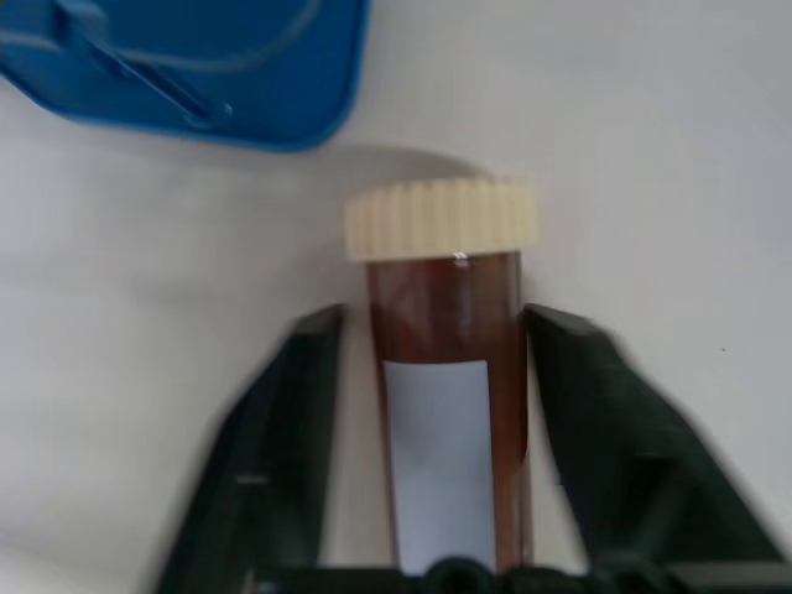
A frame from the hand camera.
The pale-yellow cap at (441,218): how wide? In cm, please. It measures about 1.3 cm.
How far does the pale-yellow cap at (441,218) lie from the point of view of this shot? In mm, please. Maybe 81 mm.
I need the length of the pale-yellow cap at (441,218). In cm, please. It's 3.5 cm long.
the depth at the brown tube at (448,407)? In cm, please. About 8.5 cm from the camera.
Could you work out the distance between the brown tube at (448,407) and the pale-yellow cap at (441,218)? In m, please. Just about 0.033 m.
